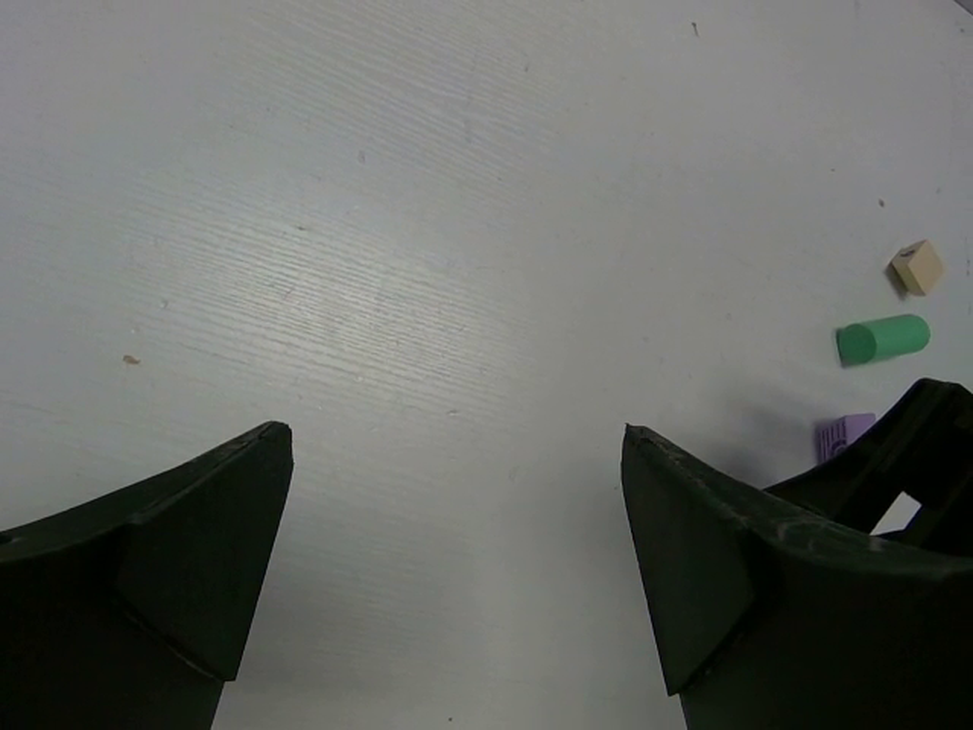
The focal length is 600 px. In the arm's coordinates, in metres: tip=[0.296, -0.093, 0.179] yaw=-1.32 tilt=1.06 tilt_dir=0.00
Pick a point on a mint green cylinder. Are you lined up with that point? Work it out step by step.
Mint green cylinder: at (887, 338)
Spot straight below the gripper: (334, 442)
Error right in the image ~ 0.377 m
Error up in the image ~ 0.075 m
Image right, in the arm's axes = (cos(yaw), sin(yaw)) = (cos(-1.32), sin(-1.32)) = (0.248, -0.969)
Image up, in the arm's axes = (-sin(yaw), cos(yaw)) = (0.969, 0.248)
Move = error right * image right + error up * image up = 0.377 * (0.248, -0.969) + 0.075 * (0.969, 0.248) = (0.166, -0.347) m
Target = tip + move = (0.296, -0.093) + (0.166, -0.347) = (0.462, -0.440) m
Length of the move = sqrt(0.166**2 + (-0.347)**2) = 0.385 m
Lined up (within 0.02 m)? 0.385 >= 0.02, so no
